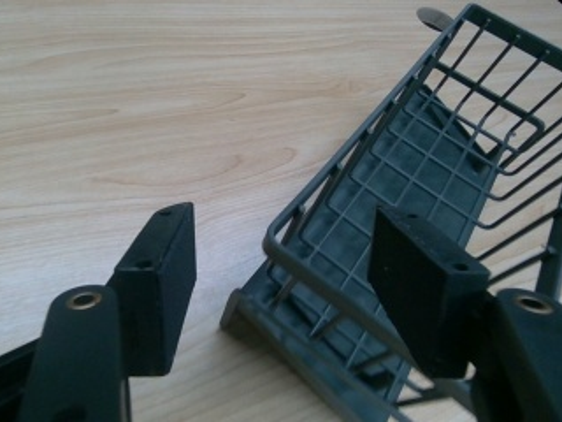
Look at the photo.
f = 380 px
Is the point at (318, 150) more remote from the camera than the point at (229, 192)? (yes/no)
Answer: yes
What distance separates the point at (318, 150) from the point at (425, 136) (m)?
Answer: 0.090 metres or so.
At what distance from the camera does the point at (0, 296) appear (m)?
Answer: Looks like 0.182 metres.
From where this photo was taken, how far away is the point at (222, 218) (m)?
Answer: Close to 0.241 metres.
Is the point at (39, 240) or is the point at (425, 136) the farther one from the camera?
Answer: I think the point at (425, 136).
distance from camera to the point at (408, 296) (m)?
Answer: 0.085 metres or so.
